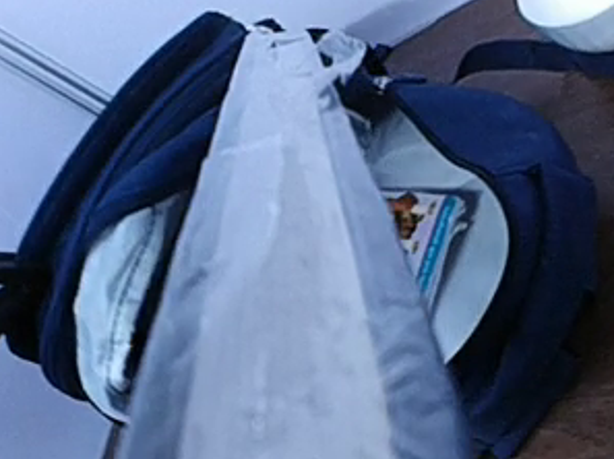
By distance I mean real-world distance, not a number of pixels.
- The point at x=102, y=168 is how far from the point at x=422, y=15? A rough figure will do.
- ~46 cm
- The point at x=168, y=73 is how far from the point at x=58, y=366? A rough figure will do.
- ~17 cm
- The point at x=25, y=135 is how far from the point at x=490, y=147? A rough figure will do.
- ~73 cm
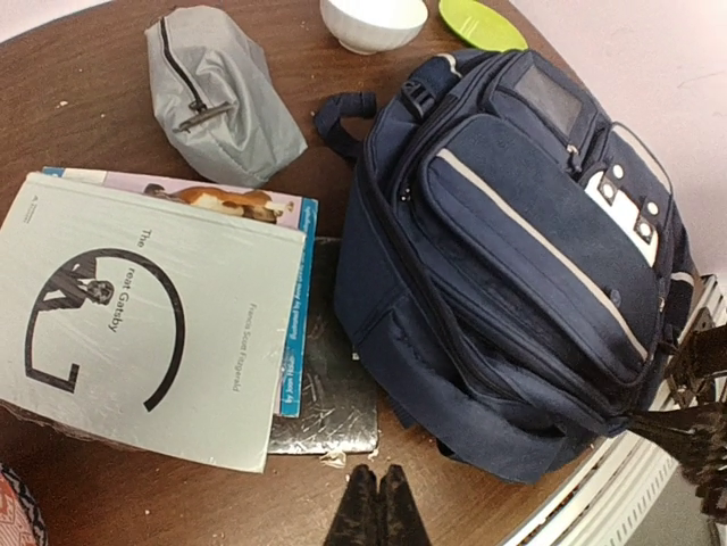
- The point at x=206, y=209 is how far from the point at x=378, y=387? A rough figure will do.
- ~17 cm
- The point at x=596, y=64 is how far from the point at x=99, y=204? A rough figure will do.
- ~78 cm
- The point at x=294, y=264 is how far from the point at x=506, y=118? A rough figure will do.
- ~22 cm
